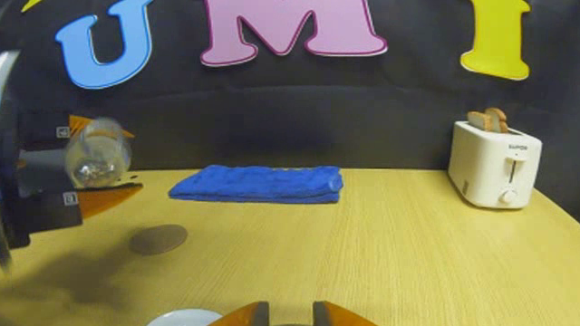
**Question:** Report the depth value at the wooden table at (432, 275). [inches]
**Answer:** approx. 12.3 inches

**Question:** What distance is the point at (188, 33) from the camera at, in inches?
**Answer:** approx. 22.8 inches

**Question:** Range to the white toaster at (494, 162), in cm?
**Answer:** approx. 41.9 centimeters

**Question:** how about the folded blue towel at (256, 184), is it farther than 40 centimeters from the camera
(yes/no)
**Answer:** yes

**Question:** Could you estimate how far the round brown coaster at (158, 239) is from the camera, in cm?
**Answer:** approx. 44.6 centimeters

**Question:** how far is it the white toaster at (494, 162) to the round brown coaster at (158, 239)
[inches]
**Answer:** approx. 24.0 inches

